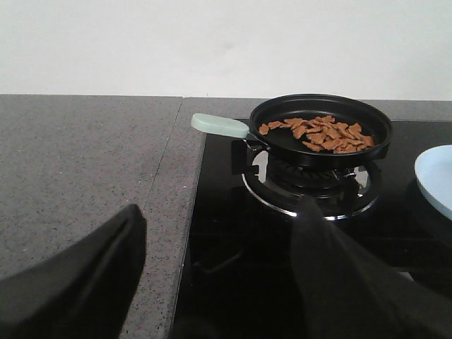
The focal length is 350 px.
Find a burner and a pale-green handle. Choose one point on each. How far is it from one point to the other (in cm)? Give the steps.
Burner: pixel (344, 193), depth ≈ 37.6 cm
Pale-green handle: pixel (205, 123), depth ≈ 34.8 cm
Offset in the image plane ≈ 16.6 cm
Depth offset = 37.6 − 34.8 = 2.8 cm
Straight-line distance = √(offset in the image plane² + depth offset²) = √(16.6² + 2.8²) = 16.8 cm
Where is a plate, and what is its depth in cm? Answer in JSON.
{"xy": [433, 162], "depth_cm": 46.6}
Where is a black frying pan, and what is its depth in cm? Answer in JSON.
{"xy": [306, 106], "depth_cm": 48.3}
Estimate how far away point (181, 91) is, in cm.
69.7
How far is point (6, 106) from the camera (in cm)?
66.0
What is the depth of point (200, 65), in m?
0.666
